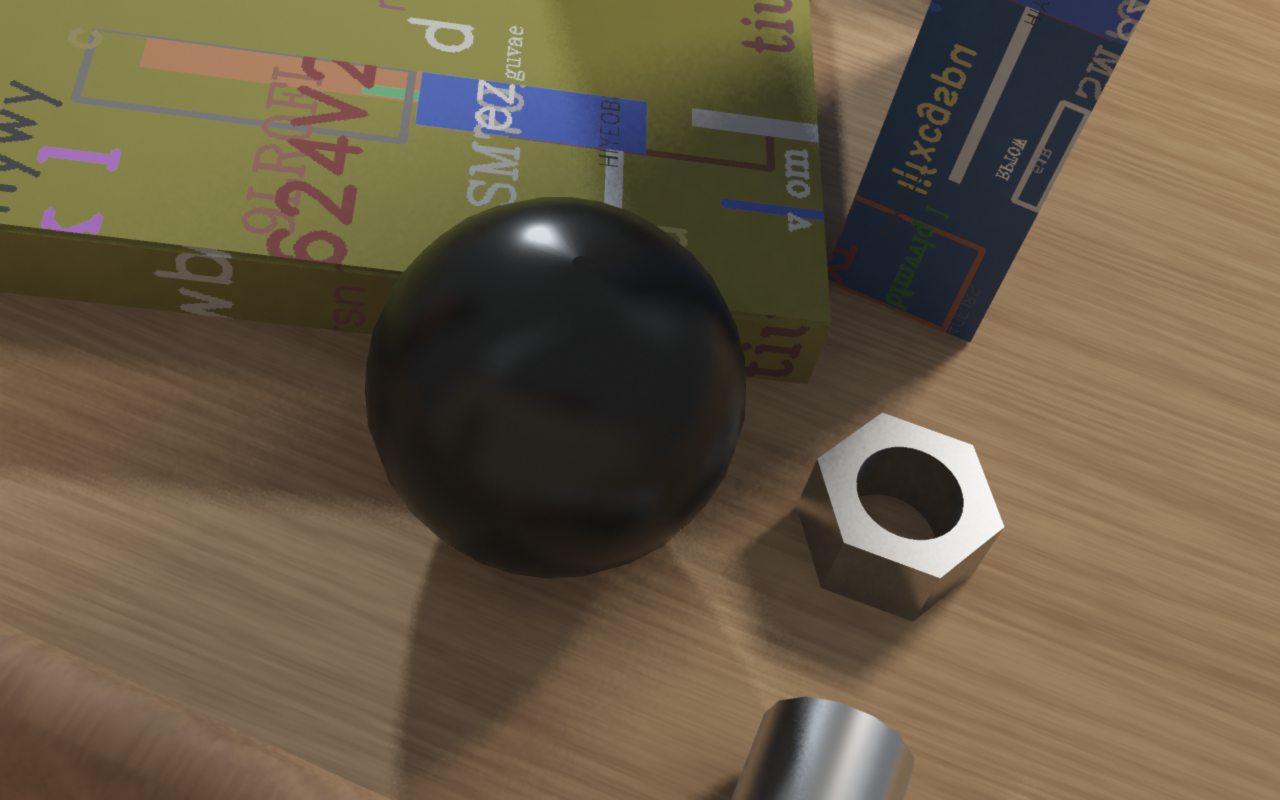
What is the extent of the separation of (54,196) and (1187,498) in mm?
234

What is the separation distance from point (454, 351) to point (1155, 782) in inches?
5.97

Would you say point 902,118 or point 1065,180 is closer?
point 902,118

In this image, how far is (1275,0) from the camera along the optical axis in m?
0.452

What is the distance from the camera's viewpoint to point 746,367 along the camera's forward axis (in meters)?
0.342

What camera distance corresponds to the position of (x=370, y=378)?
281 millimetres

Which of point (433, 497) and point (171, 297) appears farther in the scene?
point (171, 297)

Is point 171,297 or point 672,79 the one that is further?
point 672,79

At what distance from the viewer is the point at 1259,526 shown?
34.4 cm

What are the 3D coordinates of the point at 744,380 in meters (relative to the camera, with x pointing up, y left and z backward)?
(0.003, -0.018, -0.286)

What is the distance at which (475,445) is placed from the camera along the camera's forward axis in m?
0.264

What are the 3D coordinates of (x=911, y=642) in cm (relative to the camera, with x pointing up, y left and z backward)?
(-4.6, -5.1, -31.4)

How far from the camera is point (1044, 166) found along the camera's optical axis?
318 mm

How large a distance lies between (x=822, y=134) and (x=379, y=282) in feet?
0.403

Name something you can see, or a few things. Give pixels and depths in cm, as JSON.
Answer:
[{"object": "ball", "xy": [555, 387], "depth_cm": 26.0}]

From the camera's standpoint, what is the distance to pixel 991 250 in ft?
1.110

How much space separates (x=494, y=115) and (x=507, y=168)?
0.050ft

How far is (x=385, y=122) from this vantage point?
34.4cm
